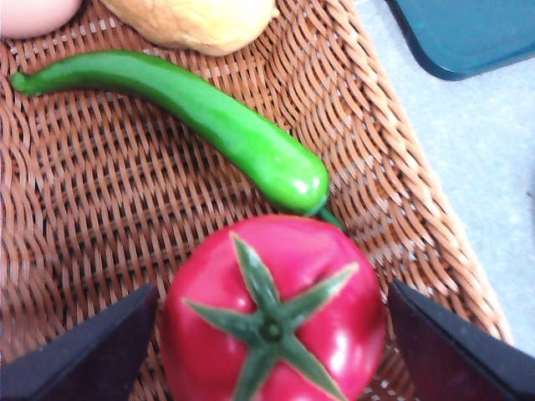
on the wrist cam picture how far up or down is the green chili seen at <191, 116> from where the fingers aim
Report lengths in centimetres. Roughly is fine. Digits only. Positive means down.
-5
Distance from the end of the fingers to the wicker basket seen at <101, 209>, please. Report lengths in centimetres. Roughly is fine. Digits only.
11
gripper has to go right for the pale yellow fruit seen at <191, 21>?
no
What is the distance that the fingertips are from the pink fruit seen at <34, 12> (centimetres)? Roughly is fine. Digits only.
17
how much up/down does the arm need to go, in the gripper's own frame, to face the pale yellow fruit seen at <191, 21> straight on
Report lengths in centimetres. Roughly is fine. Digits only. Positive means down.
-9
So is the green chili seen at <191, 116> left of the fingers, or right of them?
left
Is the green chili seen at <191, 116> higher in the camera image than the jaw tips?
yes
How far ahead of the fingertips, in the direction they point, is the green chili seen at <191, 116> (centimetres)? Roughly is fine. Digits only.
7
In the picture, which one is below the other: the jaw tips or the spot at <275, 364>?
the spot at <275, 364>
